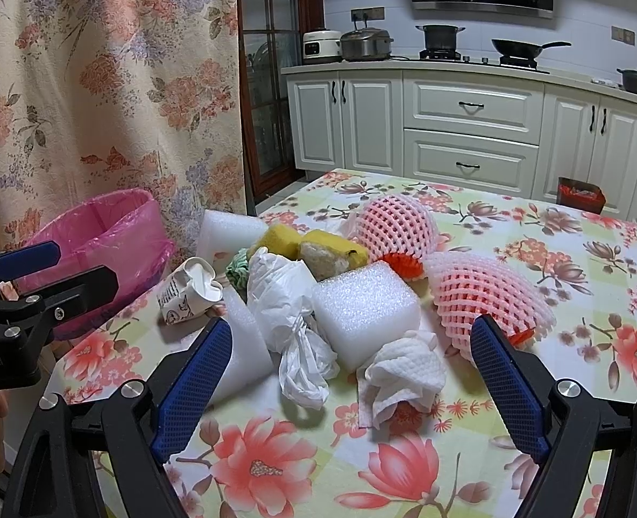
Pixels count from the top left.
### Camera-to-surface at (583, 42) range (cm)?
approximately 117.4 centimetres

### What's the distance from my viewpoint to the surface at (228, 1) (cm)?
approximately 58.0 centimetres

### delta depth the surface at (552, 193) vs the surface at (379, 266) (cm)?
approximately 109.2 centimetres

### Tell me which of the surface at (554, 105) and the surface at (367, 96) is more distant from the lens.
the surface at (367, 96)

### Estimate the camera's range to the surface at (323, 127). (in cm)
approximately 192.8 centimetres

